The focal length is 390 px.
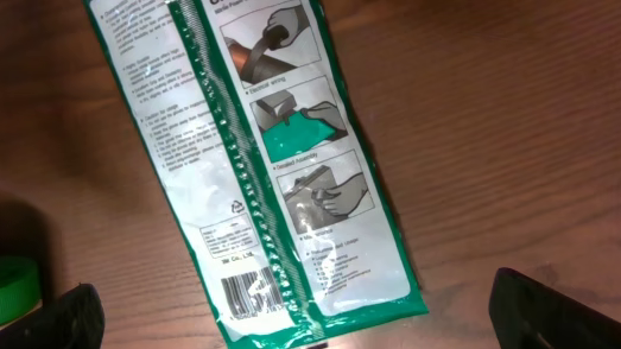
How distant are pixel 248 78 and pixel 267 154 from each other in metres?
0.046

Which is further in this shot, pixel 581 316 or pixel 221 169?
pixel 221 169

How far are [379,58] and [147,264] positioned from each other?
0.210 meters

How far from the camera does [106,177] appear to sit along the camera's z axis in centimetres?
25.7

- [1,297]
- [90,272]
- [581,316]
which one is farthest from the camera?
[90,272]

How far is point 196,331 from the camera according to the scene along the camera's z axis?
0.276 m

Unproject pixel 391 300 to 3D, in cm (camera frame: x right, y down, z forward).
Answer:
(5.1, 8.1, 25.2)

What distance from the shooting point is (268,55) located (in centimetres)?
22.1

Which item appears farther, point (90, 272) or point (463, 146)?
point (90, 272)

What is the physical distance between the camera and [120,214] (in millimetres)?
261

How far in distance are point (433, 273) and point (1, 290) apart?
0.896 feet

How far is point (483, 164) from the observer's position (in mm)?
249

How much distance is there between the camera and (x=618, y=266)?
25.8 cm

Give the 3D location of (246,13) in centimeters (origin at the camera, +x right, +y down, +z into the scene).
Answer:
(-3.7, -9.3, 21.8)

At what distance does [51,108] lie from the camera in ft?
0.816

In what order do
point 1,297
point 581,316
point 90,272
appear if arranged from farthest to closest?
point 90,272
point 1,297
point 581,316

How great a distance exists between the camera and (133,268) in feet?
0.881

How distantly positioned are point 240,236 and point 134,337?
124 millimetres

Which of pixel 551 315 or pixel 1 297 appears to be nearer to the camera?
pixel 551 315

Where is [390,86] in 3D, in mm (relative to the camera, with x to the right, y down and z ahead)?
(49, -55, 241)

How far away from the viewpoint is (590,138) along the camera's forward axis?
24.4 cm

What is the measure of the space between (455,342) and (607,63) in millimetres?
199
